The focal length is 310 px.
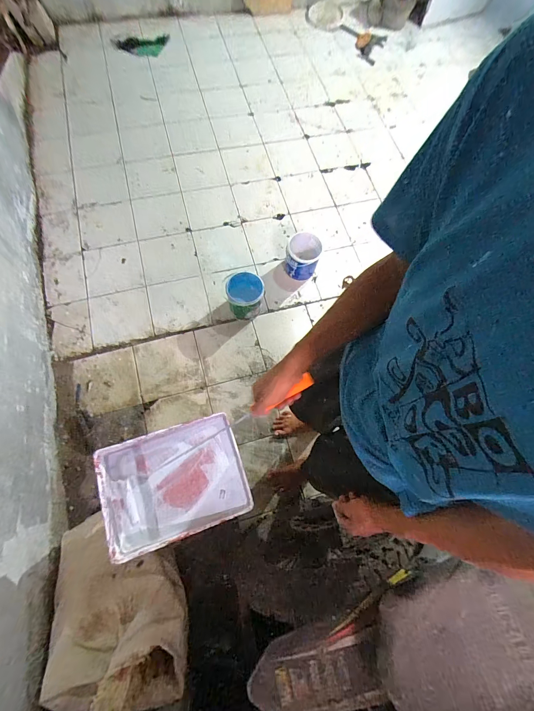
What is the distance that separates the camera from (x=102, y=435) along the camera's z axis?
134.4 cm

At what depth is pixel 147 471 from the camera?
2.785 feet

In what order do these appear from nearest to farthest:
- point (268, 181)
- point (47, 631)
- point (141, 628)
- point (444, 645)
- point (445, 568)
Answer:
point (444, 645), point (445, 568), point (141, 628), point (47, 631), point (268, 181)

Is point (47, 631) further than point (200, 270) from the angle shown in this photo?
No

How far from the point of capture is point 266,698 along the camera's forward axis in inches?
20.51

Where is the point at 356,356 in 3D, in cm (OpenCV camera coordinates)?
(15.5, 0.2, 53.4)

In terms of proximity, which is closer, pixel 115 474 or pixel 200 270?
pixel 115 474

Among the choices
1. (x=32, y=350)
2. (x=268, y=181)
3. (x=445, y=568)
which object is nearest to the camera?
(x=445, y=568)

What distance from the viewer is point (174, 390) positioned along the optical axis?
1.44 m

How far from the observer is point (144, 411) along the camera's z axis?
55.83 inches

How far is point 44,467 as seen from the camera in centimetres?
120.9

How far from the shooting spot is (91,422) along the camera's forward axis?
4.481ft

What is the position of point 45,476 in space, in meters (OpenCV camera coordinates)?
(-0.866, 0.474, 1.196)

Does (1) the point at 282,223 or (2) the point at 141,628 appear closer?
(2) the point at 141,628

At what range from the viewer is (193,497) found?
832 mm

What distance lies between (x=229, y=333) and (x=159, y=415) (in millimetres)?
509

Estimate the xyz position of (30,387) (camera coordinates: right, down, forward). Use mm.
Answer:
(-963, 132, 1249)

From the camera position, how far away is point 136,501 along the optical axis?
0.82 metres

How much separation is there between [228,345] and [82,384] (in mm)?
708

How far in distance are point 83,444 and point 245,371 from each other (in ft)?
2.53

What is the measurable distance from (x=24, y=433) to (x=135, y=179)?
170.4 centimetres

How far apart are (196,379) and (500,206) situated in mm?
1287

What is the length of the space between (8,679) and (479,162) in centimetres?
151.7
